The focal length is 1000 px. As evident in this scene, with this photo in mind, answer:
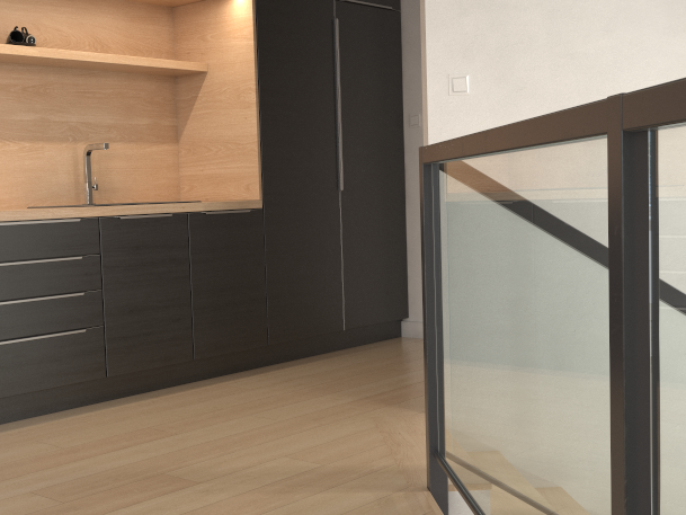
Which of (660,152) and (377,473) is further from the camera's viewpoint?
(377,473)

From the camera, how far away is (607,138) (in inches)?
54.5

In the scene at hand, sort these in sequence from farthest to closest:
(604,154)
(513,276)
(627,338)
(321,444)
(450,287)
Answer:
(321,444) → (450,287) → (513,276) → (604,154) → (627,338)

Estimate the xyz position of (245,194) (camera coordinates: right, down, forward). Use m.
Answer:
(-0.49, -0.32, 5.01)

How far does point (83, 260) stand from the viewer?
415 centimetres

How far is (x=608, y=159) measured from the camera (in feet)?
4.54

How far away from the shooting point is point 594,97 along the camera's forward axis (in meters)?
3.89

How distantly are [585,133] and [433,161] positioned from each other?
1221mm

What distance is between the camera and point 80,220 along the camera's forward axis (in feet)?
13.6

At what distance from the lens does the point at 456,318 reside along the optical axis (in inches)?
101

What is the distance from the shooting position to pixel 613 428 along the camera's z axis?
1403mm

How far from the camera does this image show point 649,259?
132 centimetres

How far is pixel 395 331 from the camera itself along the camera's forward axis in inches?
233

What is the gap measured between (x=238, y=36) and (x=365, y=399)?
1952 mm

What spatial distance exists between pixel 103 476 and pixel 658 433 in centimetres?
224

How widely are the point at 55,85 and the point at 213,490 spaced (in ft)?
8.22

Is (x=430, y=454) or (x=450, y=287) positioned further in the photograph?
(x=430, y=454)

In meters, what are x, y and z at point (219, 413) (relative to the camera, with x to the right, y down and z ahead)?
(-0.50, 0.63, 4.03)

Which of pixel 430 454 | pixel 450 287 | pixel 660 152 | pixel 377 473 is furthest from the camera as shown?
pixel 377 473

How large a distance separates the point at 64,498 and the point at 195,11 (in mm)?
2978

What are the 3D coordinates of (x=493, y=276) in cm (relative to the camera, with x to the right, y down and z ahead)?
(32, 4, 216)

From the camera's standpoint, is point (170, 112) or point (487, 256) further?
point (170, 112)

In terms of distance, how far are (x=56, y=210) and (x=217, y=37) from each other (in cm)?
147
